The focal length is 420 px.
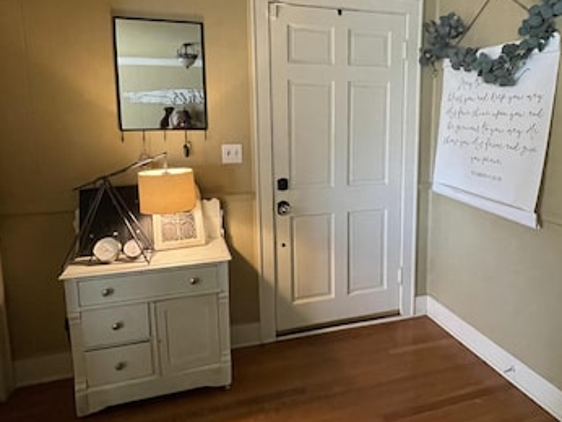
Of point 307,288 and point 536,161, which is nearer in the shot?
point 536,161

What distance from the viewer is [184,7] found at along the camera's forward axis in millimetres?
2195

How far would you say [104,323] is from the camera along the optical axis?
6.79 feet

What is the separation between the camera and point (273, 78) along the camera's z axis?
2347mm

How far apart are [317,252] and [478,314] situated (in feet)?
3.32

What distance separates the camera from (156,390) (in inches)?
86.3

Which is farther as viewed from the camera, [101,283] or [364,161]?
[364,161]

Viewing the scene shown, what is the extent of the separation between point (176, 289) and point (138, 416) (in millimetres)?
604

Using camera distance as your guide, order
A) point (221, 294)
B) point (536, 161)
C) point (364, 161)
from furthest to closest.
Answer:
point (364, 161) > point (221, 294) > point (536, 161)

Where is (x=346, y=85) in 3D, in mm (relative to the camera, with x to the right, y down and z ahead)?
(412, -769, 2441)

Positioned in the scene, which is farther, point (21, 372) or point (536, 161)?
point (21, 372)

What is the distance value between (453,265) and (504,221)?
0.57m

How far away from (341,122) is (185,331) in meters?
1.42

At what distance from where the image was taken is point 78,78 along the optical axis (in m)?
2.18

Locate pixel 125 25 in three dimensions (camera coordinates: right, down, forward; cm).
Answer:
(-76, -95, 215)

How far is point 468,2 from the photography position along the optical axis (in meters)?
2.15

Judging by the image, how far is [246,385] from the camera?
2.31 m

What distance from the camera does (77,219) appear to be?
88.8 inches

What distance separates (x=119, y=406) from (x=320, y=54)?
2.10 m

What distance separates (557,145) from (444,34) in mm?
993

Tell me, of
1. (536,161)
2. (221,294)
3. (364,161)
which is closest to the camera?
(536,161)

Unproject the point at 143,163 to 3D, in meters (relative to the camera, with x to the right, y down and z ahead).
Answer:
(-0.66, -0.25, 2.19)

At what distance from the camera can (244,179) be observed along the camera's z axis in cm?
246
